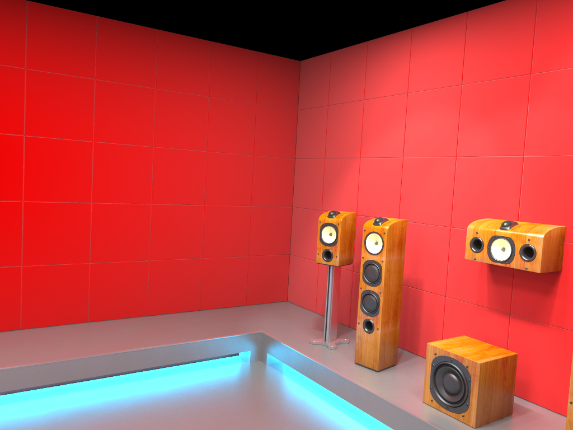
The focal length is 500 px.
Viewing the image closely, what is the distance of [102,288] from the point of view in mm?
4180

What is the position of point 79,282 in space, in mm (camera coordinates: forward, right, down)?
(4073, -1702, 553)

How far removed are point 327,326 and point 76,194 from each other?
2.27 m

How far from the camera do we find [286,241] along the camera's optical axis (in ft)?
17.0

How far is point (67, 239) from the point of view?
399 cm

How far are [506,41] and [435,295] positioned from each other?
5.86 ft

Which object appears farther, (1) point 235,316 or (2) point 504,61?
(1) point 235,316

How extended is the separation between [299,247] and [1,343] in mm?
2718

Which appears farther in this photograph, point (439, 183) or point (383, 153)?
point (383, 153)

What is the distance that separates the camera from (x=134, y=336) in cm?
386

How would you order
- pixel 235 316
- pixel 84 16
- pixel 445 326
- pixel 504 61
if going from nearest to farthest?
pixel 504 61 → pixel 445 326 → pixel 84 16 → pixel 235 316

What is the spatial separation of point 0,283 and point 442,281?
3297 millimetres

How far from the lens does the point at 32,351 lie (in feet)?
11.2

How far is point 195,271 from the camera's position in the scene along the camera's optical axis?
4639mm

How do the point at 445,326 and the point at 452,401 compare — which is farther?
the point at 445,326

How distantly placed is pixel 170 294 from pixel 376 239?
2085 mm

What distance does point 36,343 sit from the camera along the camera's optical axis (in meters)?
3.58

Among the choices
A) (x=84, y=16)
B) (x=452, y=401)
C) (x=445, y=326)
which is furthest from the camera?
(x=84, y=16)

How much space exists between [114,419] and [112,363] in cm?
51

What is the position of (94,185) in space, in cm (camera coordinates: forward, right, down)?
(407, -157, -25)

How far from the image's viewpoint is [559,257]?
9.36ft

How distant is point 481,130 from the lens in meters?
3.33

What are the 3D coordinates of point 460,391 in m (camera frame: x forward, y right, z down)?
(2.74, 0.96, 0.98)
